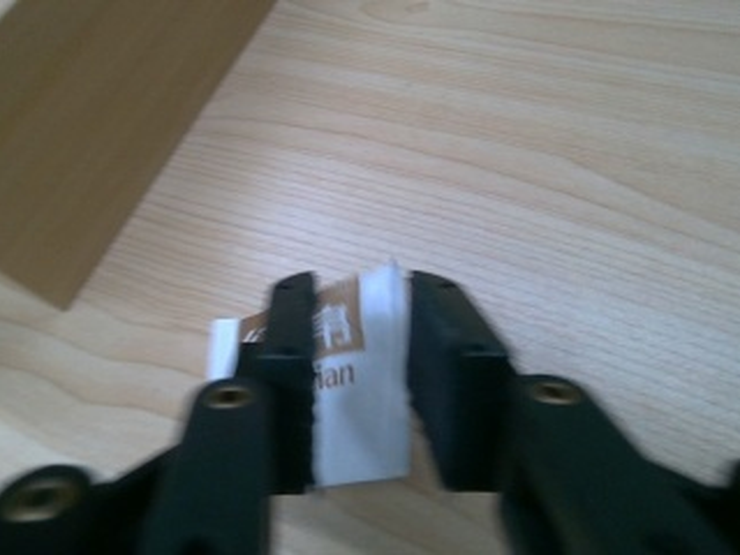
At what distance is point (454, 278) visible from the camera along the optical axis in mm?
152

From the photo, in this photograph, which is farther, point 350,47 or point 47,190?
point 350,47

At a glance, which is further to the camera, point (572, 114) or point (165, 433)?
point (572, 114)

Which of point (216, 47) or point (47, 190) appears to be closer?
point (47, 190)

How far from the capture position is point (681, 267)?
147mm

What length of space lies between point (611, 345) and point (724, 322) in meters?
0.029

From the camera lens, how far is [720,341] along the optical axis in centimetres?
13.7

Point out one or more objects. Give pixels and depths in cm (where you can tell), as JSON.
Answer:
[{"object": "box", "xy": [49, 149], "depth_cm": 13.7}, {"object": "packet", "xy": [361, 382]}]

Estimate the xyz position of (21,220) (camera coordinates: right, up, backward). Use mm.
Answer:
(-101, 16, -135)

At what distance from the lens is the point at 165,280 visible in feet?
0.529

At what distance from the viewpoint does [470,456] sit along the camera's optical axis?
0.079 meters

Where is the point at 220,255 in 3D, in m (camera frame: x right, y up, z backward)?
(-0.050, 0.007, -0.164)

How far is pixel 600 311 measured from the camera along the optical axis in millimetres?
144

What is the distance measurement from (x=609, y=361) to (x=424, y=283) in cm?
6.9

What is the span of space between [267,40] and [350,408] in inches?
6.70

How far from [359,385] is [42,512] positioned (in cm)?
6.5

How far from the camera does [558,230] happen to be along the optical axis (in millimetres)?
156

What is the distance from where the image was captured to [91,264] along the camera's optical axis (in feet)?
0.539
